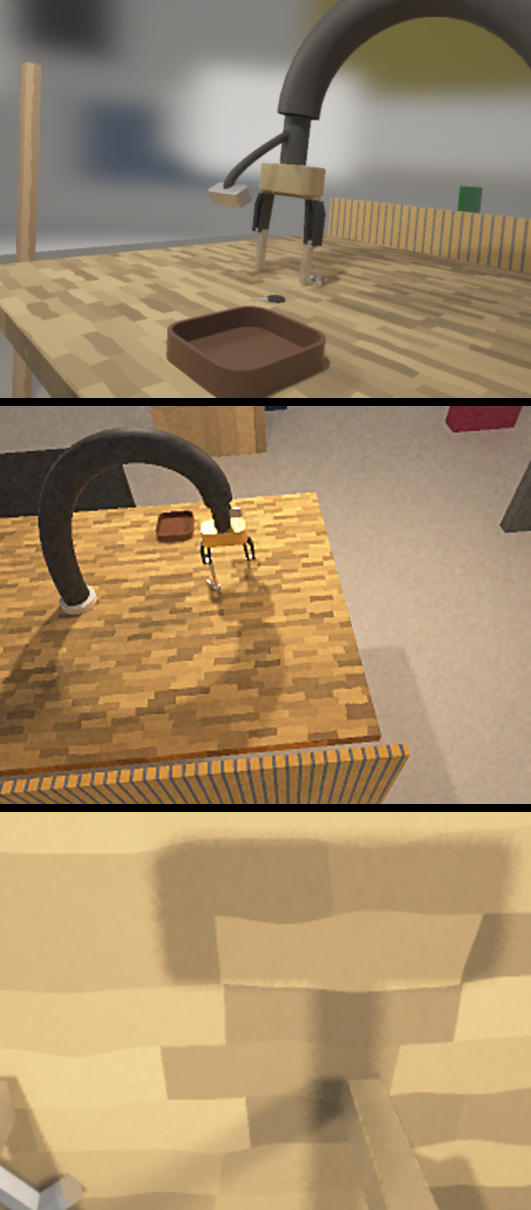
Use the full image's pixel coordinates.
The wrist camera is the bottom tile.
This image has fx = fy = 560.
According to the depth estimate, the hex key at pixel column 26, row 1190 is 0.161 meters from the camera.
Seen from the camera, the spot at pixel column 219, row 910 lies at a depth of 0.126 meters.
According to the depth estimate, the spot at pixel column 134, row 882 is 0.120 meters from the camera.
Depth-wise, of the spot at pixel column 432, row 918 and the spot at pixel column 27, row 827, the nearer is the spot at pixel column 27, row 827.
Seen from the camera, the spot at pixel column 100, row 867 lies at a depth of 0.117 meters.
